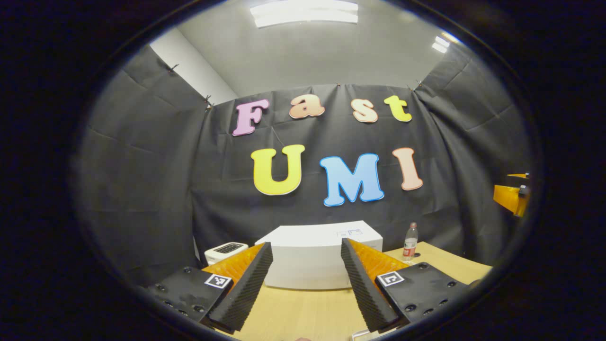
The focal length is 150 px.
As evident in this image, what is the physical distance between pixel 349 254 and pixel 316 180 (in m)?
0.769

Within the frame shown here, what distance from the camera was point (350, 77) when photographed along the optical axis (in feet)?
6.589

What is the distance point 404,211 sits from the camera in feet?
2.464

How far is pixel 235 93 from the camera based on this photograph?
97.53 inches

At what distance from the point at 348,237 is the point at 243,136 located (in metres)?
0.990

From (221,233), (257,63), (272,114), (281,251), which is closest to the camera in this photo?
(281,251)

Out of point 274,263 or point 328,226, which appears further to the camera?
point 328,226

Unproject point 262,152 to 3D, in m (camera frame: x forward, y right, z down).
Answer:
(0.954, -0.271, -0.152)

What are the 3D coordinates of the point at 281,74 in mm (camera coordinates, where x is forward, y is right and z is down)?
(2079, -383, -1952)

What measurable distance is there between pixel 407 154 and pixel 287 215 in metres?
0.911

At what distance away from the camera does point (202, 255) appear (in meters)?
0.780

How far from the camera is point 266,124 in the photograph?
3.416ft

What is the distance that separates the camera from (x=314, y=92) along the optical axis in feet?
3.614

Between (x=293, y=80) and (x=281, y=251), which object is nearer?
(x=281, y=251)

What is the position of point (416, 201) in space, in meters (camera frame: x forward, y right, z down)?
(0.753, 0.717, 0.200)

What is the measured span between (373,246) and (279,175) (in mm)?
677

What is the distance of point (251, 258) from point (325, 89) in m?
1.360

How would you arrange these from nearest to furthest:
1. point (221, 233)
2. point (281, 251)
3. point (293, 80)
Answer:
1. point (281, 251)
2. point (221, 233)
3. point (293, 80)

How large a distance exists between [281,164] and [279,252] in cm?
60.8

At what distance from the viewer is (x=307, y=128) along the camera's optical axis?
3.240ft

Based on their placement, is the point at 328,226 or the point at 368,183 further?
the point at 368,183

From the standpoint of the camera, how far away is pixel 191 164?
91.6 centimetres

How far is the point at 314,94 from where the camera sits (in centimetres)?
108.8
